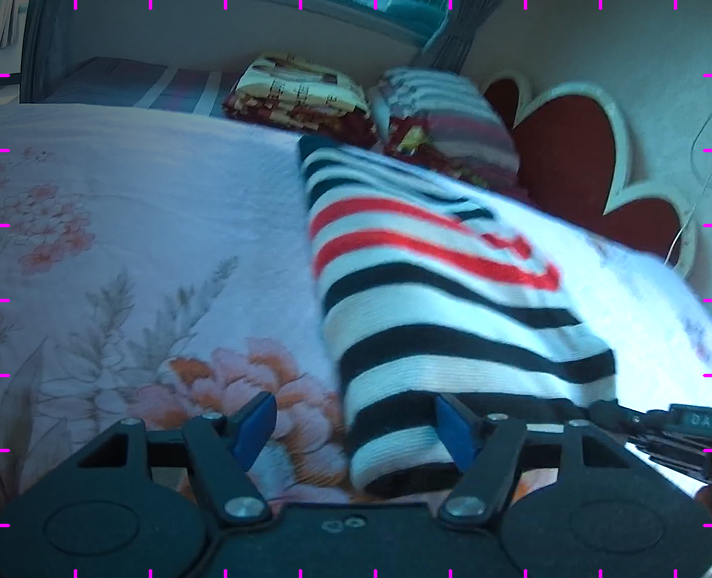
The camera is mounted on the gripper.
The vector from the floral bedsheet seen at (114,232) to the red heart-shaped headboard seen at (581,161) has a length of 1.526 meters.
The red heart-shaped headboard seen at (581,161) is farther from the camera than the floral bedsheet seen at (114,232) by 1.009 meters.
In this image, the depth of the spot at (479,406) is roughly 0.149 meters.
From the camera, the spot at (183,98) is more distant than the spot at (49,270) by 0.893 meters.
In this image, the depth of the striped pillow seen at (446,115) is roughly 1.233 meters.
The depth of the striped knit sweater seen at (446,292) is 0.200 meters.
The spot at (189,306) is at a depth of 0.188 meters.
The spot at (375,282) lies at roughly 0.192 meters from the camera.
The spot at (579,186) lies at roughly 1.224 meters from the camera.
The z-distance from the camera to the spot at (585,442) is 0.079 meters.
